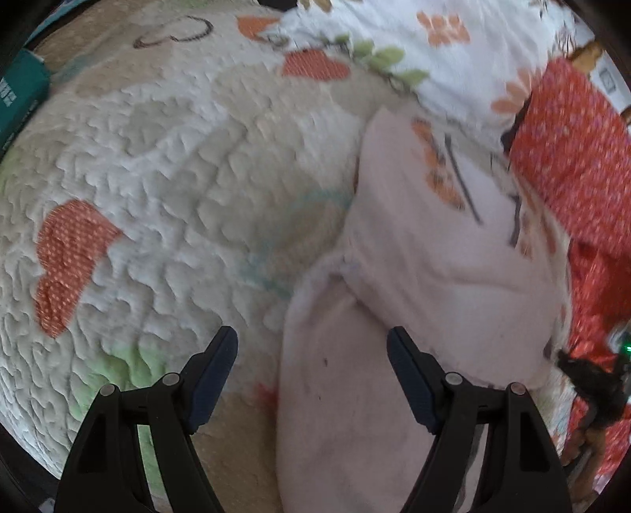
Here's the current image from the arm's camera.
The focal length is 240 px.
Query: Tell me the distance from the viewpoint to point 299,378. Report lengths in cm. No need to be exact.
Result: 13 cm
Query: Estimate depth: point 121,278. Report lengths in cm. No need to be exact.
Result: 11 cm
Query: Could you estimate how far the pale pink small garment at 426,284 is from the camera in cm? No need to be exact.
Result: 18 cm
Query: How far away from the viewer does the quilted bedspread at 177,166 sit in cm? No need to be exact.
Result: 14 cm
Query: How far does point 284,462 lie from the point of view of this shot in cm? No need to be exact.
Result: 11 cm
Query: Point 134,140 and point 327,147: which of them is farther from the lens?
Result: point 327,147
